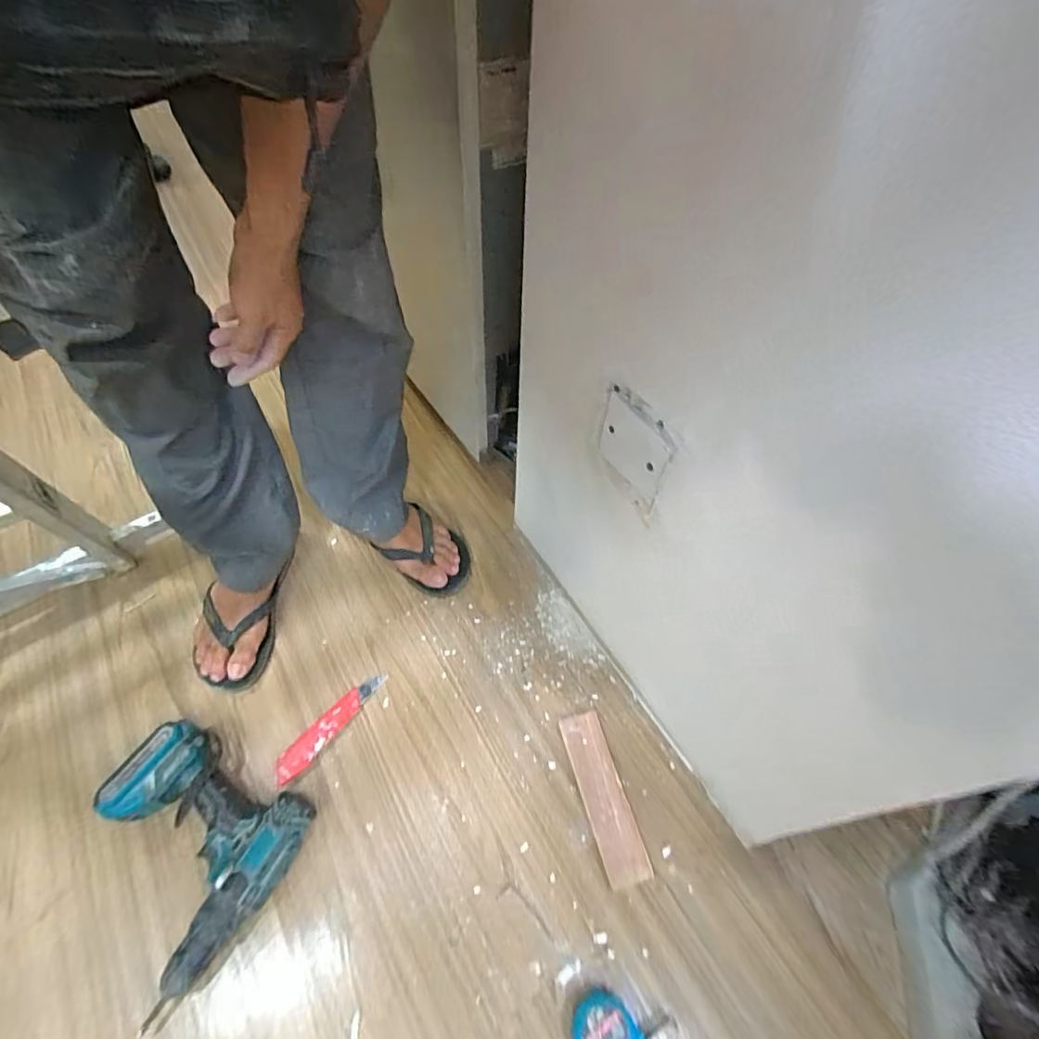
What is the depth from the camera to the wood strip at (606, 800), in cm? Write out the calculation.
Edges: (578, 713), (635, 886)
Real size across the line of sight ≈ 22.6 cm
Size in the image = √((635 − 578)² + (886 − 713)²) = 182 px
Focal length ≈ 540 px
Distance = focal length × real size / size in the image = 540 × 22.6 / 182 = 67.1 cm
